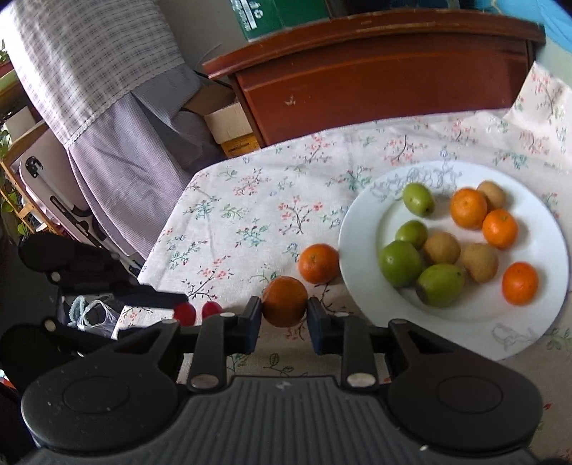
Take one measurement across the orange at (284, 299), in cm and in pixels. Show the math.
Actual size ≈ 2.9 cm
Opposite edges: (276, 326), (292, 277)
Size in the image = √((292 − 276)² + (326 − 277)²) = 52 px
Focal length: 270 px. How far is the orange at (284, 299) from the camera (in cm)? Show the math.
Depth = focal length × actual size / size in the image = 270 × 2.9 / 52 = 15.1 cm
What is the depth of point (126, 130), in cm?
44.4
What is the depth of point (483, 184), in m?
0.179
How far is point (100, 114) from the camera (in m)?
0.404
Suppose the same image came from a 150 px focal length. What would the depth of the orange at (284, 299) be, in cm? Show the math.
Depth = focal length × actual size / size in the image = 150 × 2.9 / 52 = 8.4 cm
